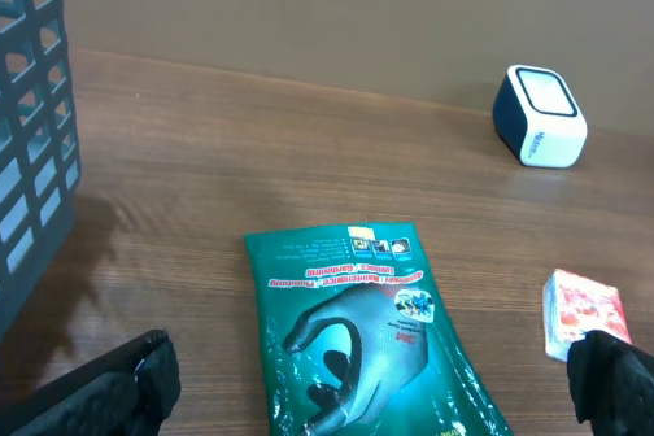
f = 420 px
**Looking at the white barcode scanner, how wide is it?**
approx. 0.116 m

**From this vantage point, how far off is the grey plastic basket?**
approx. 0.213 m

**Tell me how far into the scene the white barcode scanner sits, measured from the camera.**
approx. 0.506 m

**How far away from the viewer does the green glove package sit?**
approx. 0.244 m

